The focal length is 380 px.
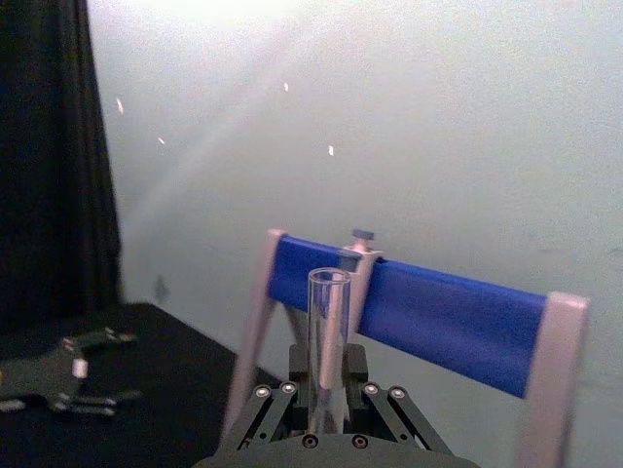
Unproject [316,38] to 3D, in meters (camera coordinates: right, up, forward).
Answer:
(0.010, 0.243, 0.474)

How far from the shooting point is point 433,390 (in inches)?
17.15

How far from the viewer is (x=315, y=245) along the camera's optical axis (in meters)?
0.388

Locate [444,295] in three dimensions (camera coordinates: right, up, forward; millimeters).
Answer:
(103, -47, 291)

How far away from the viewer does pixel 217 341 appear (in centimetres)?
73.2

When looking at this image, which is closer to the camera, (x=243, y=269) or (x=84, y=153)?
(x=243, y=269)

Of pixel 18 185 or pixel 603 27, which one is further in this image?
pixel 18 185

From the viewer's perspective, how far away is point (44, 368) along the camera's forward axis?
14.91 inches

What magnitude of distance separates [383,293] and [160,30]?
0.669 m

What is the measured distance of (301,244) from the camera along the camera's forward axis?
39.7 centimetres

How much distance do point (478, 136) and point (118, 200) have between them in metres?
0.853

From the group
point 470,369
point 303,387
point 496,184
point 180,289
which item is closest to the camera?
point 303,387

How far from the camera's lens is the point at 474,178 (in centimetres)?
37.2

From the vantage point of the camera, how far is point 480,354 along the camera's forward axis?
268 mm

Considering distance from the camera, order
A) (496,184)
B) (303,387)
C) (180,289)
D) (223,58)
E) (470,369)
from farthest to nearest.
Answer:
(180,289), (223,58), (496,184), (470,369), (303,387)

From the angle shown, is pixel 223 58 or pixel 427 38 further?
pixel 223 58

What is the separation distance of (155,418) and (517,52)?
59.5 centimetres

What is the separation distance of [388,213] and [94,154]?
77.8 cm

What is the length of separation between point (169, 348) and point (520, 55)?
26.87 inches

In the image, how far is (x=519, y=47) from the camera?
0.330m

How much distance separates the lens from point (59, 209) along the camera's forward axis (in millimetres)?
903

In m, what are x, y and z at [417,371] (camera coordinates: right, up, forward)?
(0.126, -0.161, 0.445)

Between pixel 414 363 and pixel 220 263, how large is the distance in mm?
385
